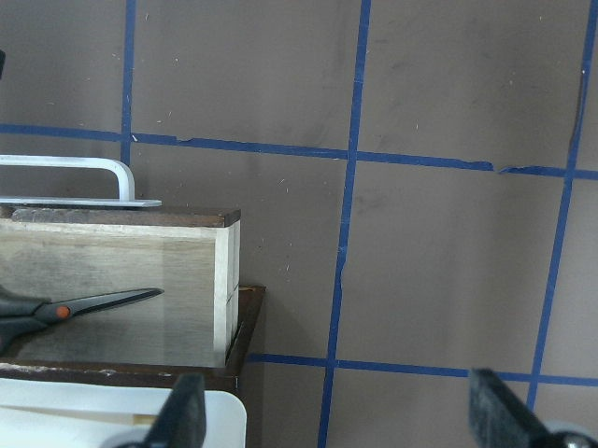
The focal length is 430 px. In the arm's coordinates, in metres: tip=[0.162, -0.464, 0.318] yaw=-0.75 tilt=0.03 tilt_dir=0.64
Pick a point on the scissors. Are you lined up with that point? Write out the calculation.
Scissors: pixel (23, 315)
Where the gripper would land: (313, 254)
Error right in the picture: about -0.243 m
Error up in the picture: about -0.025 m
Picture right, in the arm's axes = (cos(yaw), sin(yaw)) = (cos(-0.75), sin(-0.75)) = (0.732, -0.682)
Picture up, in the arm's axes = (-sin(yaw), cos(yaw)) = (0.682, 0.732)
Move = error right * picture right + error up * picture up = -0.243 * (0.732, -0.682) + (-0.025) * (0.682, 0.732) = (-0.195, 0.147) m
Target = tip + move = (0.162, -0.464) + (-0.195, 0.147) = (-0.033, -0.317) m
Distance to move = sqrt((-0.195)^2 + 0.147^2) = 0.244 m
Lined up (within 0.02 m)? 0.244 >= 0.02, so no
